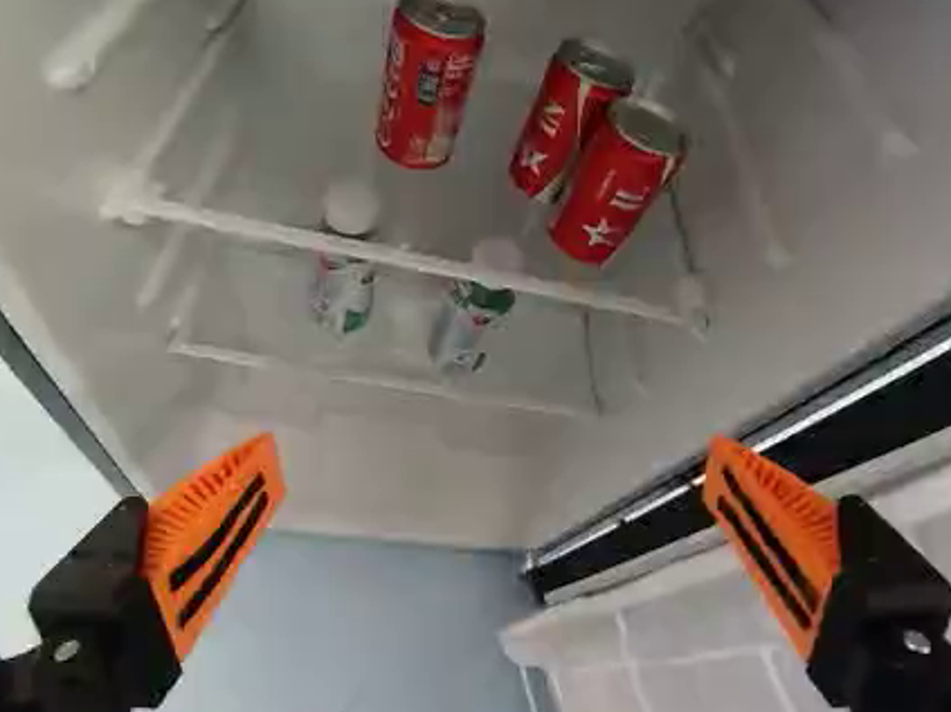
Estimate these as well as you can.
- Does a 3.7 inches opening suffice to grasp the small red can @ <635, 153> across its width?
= yes
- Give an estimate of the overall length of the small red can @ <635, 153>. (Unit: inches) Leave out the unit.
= 4.3
